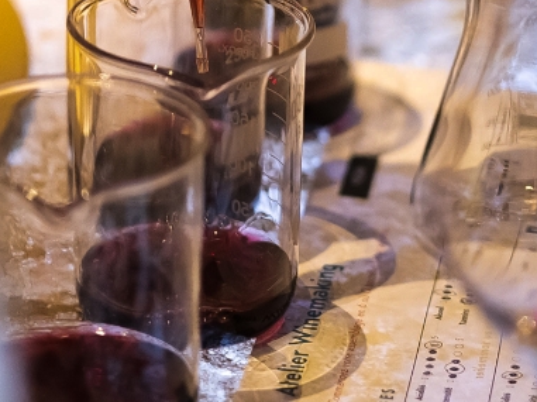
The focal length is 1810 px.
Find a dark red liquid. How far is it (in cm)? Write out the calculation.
Position in the image: (161, 301)
Opposite edges: (82, 281), (293, 287)
Span in pixels = sqrt((293 - 82)^2 + (287 - 281)^2) = 211 px
Actual span ≈ 5.9 cm
Depth = focal length * actual span / span in pixels = 1810 * 5.9 / 211 = 50.6 cm
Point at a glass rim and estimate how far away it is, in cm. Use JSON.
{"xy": [97, 82], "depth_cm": 50.3}
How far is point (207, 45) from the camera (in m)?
0.573
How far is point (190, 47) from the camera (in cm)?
57.7
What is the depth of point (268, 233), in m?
0.555
